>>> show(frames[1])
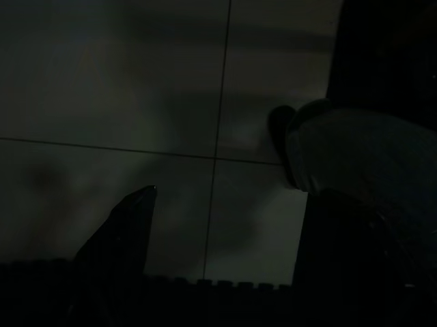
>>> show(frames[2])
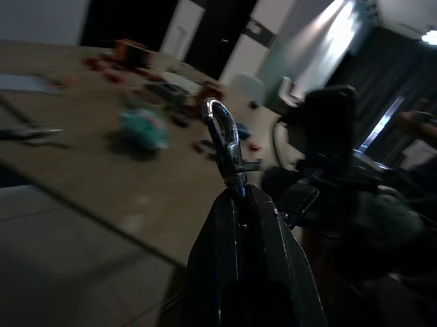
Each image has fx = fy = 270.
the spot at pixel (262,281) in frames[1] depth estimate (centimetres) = 66.7
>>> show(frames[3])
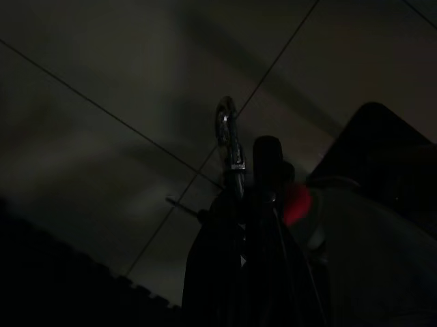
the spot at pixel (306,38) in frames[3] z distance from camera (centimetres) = 58.2
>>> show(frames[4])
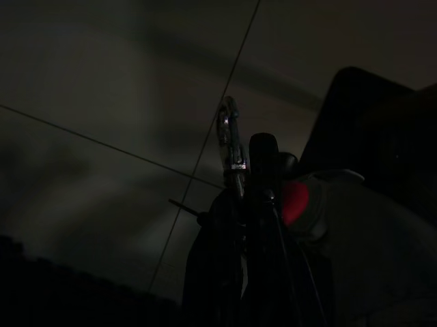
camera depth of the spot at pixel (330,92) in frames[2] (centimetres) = 22.9
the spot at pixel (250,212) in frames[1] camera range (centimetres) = 62.8
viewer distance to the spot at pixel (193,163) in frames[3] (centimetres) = 61.0
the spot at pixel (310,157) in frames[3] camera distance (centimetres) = 63.6
